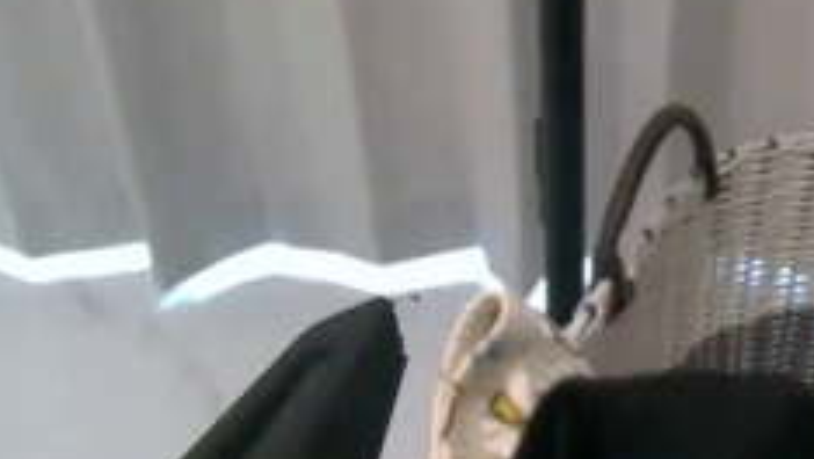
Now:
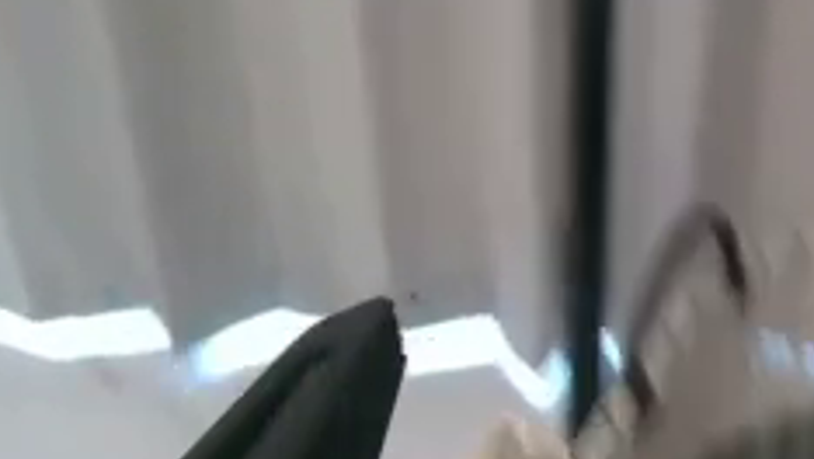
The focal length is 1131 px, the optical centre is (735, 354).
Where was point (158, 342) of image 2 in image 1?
[139, 264]
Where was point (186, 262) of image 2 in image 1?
[170, 198]
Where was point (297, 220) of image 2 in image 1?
[277, 148]
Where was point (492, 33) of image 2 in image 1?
out of view
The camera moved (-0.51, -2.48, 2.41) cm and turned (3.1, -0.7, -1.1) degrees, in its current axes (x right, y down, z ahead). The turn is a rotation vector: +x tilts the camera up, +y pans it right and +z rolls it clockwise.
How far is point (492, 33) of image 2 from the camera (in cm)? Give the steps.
Match in image 1: out of view, so can't triangulate
Depth by eye ~ 119.2 cm
